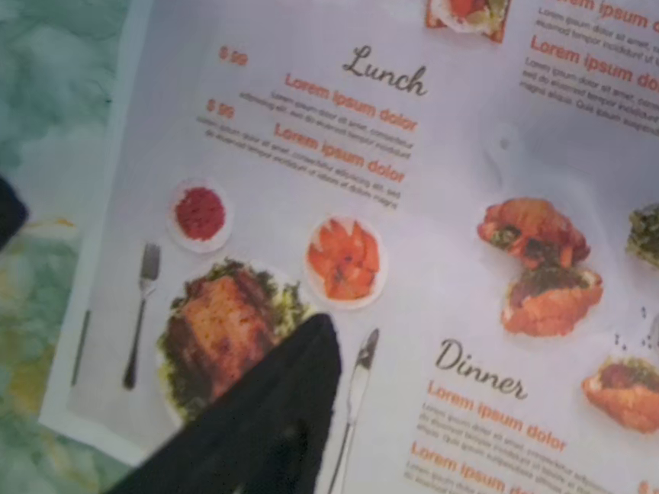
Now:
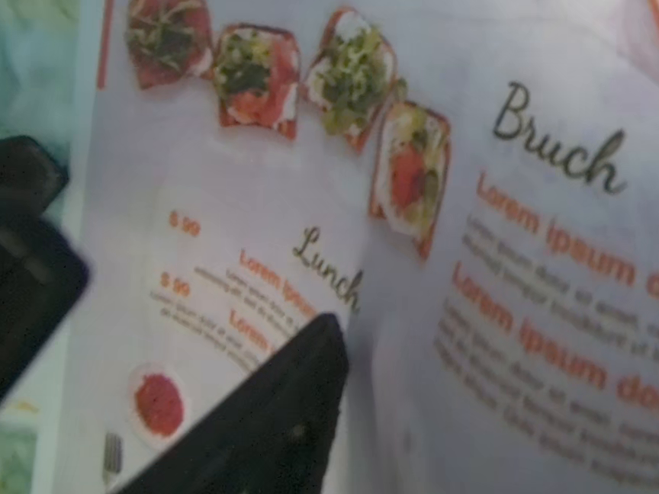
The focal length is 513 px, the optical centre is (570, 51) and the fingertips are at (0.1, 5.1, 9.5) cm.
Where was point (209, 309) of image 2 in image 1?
[252, 127]
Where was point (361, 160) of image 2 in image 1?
out of view
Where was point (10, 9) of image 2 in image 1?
out of view
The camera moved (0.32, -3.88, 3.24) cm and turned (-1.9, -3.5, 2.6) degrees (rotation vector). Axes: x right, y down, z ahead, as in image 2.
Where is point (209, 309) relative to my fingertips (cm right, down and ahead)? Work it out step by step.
In image 1: (252, 127)
Lens distortion: small
With the camera's turn undone = (252, 127) rotated by (1.9, 3.5, -2.6) degrees = (298, 120)
Disparity in y = 120 - 309 = -189 px
Pixels from centre = 120 - 51 = 69 px
Depth = (focal length * move down - pixels from centre * move ahead) / disparity = (513 * (-3.88) - 69 * 3.24) / (-189) = (-1990.44 - 223.56) / (-189) = -2214 / (-189) = 11.7 cm
Right of the camera ~ -8.3 cm
Down from the camera ~ 5.5 cm
From the fingertips = (right, down, depth) - fingertips = (-8.3, 5.5, 11.7) - (0.1, 5.1, 9.5) = (-8.4, 0.4, 2.2) cm
Between the fingers? no
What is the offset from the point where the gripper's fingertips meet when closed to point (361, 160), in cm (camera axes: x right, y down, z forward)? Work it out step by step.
In image 1: out of view, so can't triangulate
Depth ~ 11.2 cm
Right of the camera ~ -4.6 cm
Down from the camera ~ 2.2 cm
From the fingertips = (right, down, depth) - fingertips = (-4.6, 2.2, 11.2) - (0.1, 5.1, 9.5) = (-4.7, -2.9, 1.7) cm
Between the fingers? no
